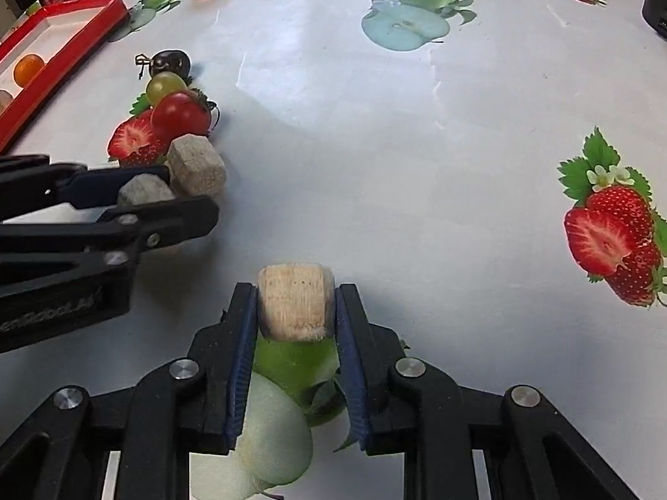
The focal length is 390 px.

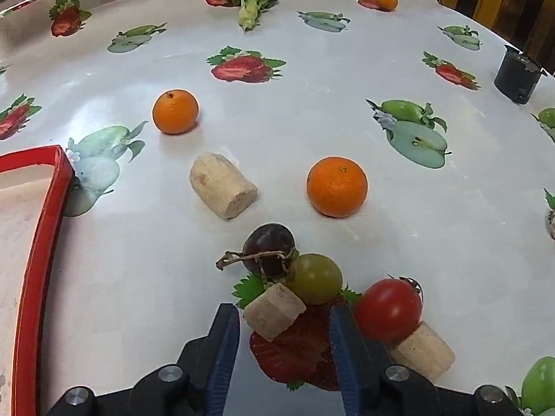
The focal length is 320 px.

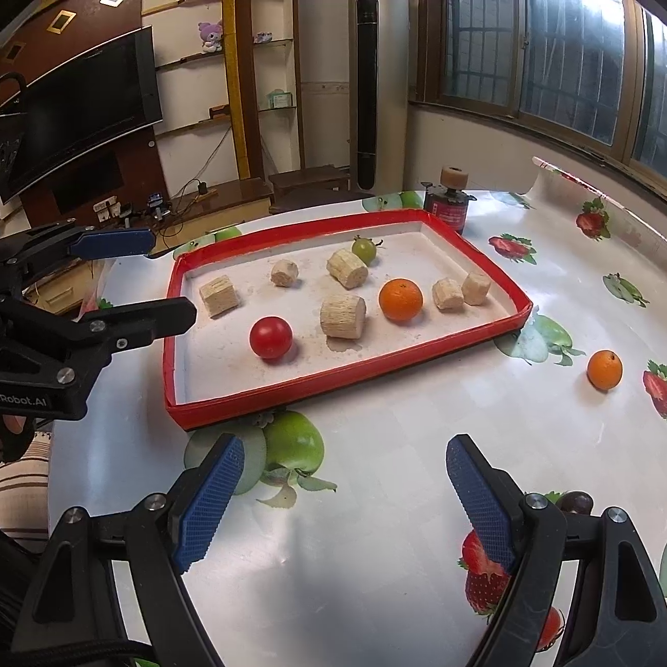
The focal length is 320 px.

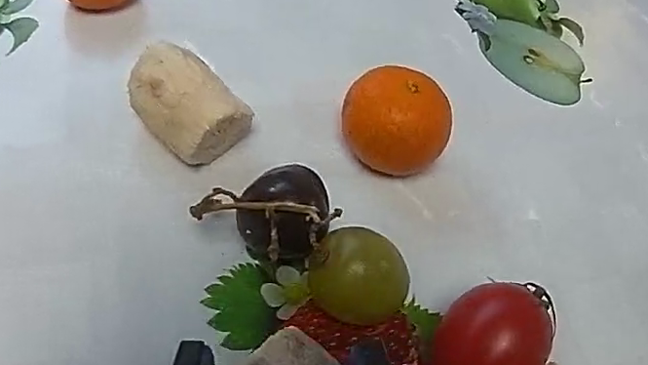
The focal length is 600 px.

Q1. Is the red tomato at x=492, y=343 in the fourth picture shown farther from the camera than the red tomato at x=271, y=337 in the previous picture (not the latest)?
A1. nope

